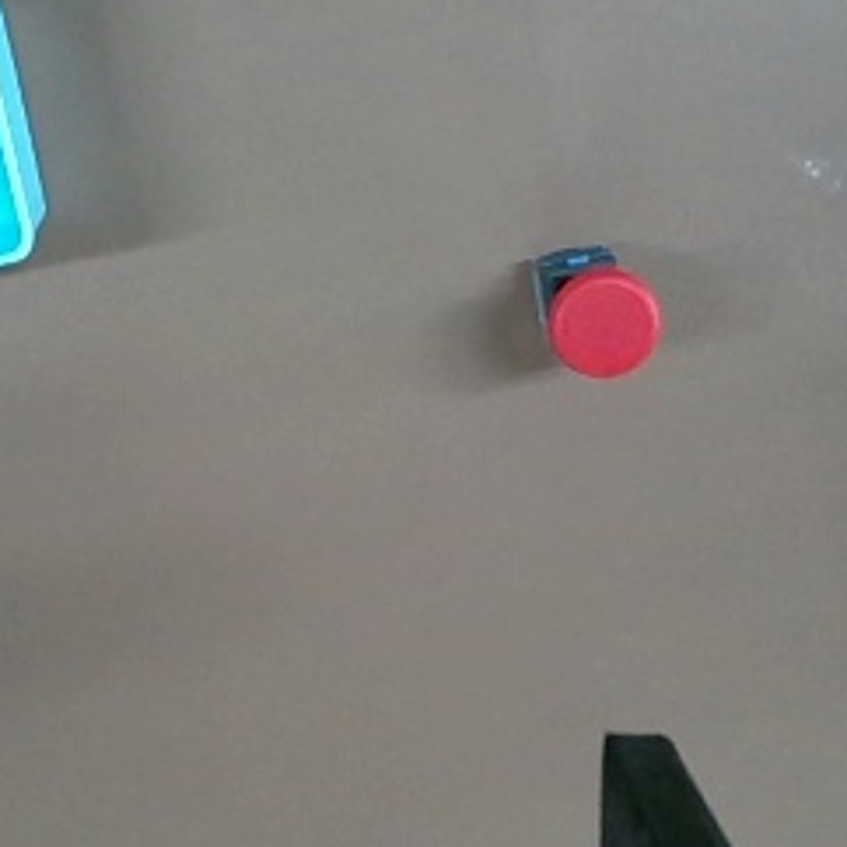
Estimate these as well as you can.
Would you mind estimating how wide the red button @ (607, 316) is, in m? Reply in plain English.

The true width of the red button @ (607, 316) is 0.040 meters.

